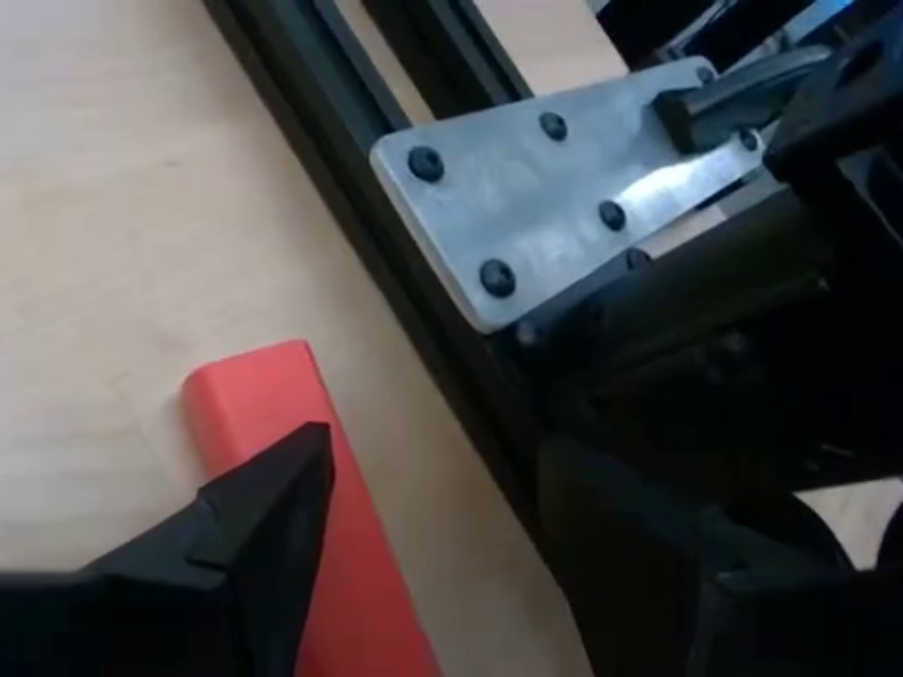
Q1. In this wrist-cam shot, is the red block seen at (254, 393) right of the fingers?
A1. Nope.

